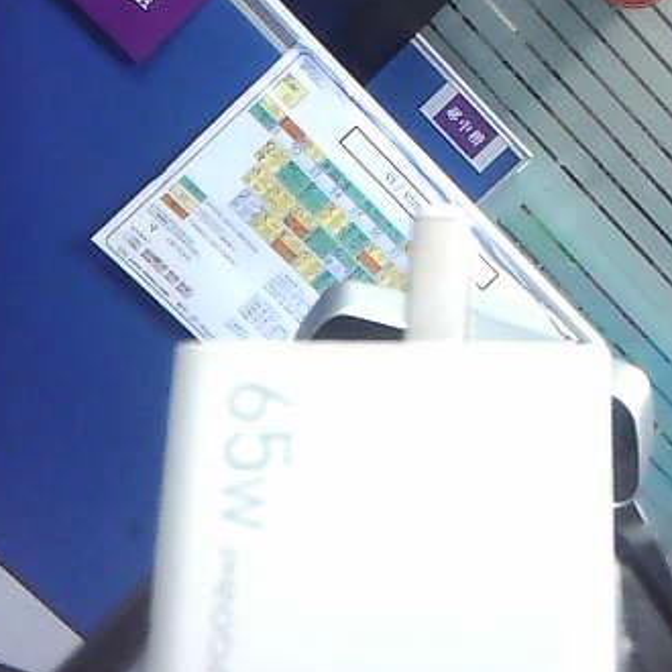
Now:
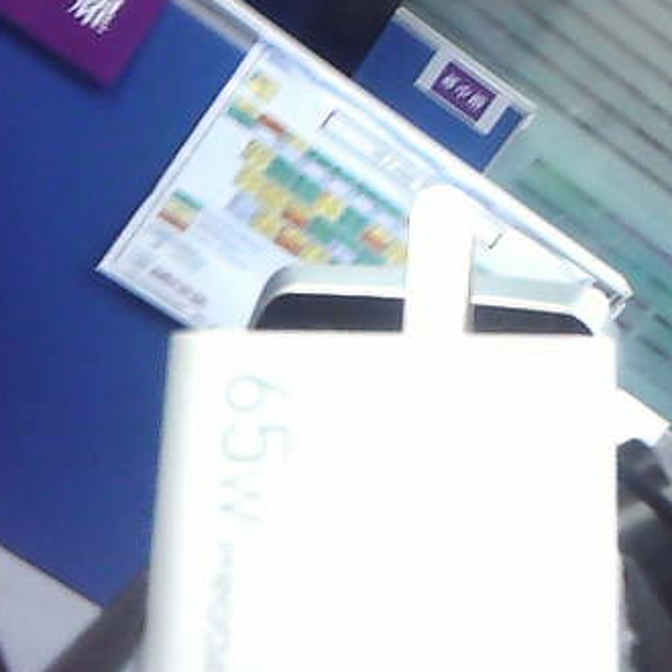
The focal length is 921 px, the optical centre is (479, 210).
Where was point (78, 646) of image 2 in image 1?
on the gripper
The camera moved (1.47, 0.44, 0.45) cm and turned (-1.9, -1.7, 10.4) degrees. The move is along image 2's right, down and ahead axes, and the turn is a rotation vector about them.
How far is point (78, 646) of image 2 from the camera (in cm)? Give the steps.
In image 1: it moves with the camera, so can't triangulate
Depth ~ 8.7 cm
